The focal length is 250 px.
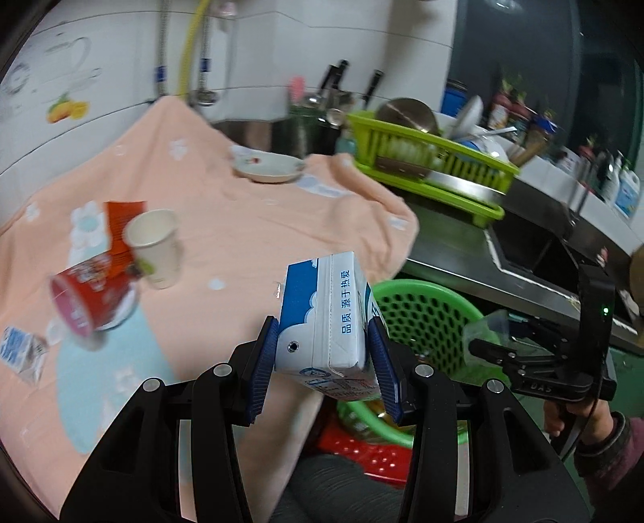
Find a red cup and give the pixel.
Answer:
[91,302]

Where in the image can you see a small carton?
(20, 352)

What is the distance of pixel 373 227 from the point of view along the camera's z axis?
436 millimetres

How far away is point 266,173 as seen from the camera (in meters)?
0.569

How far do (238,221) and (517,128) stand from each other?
914mm

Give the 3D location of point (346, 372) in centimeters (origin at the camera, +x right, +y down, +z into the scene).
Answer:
(0.9, 4.7, 9.7)

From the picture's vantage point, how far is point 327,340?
0.335ft

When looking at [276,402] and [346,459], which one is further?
[346,459]

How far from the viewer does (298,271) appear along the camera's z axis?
0.136 meters

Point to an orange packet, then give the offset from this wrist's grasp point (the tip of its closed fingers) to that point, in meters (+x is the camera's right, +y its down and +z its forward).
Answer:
(121,225), offset (-0.234, -0.074, 0.084)

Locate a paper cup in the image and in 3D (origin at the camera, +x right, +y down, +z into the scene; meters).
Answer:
(155, 243), at (-0.182, -0.017, 0.224)

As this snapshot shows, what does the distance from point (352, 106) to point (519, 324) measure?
25.65 inches

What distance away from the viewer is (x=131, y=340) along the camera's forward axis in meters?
0.210

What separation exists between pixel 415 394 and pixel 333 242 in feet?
1.022

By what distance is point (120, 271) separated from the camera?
220mm

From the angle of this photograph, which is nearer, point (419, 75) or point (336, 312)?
point (336, 312)

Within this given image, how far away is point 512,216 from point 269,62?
0.931m

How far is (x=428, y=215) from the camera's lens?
20.60 inches

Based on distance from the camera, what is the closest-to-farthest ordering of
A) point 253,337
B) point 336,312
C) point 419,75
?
point 336,312 → point 253,337 → point 419,75

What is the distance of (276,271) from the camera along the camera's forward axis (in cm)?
32.5

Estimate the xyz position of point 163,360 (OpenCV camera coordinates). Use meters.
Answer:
(-0.167, 0.105, 0.204)
